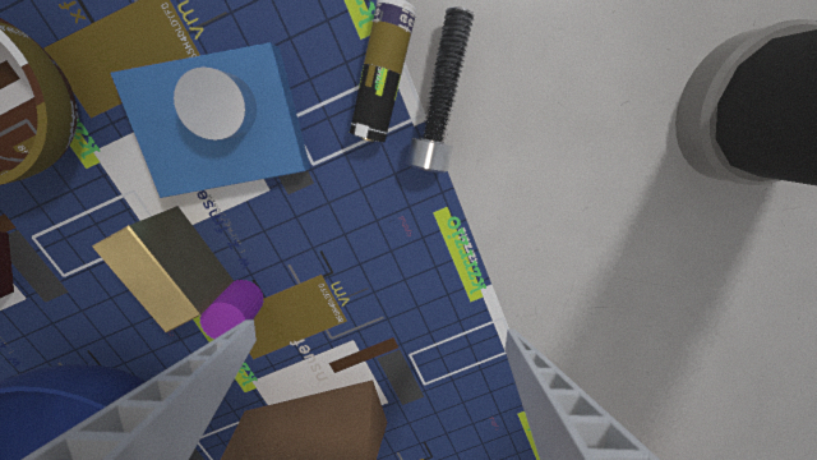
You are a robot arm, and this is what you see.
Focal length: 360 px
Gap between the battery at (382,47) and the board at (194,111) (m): 0.03
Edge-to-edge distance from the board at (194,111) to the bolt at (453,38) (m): 0.06
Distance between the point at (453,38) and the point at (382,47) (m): 0.04
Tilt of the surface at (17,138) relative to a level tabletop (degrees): 0
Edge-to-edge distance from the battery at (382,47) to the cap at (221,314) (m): 0.12
